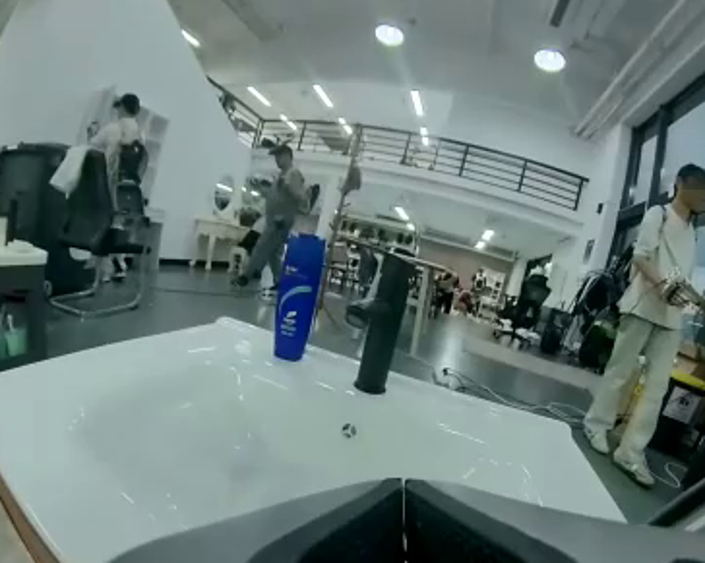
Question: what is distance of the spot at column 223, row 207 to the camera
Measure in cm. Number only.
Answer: 520

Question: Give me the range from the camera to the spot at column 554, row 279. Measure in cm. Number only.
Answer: 539

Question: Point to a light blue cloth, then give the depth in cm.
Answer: no light blue cloth in view

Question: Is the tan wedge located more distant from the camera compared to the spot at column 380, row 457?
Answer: no tan wedge visible

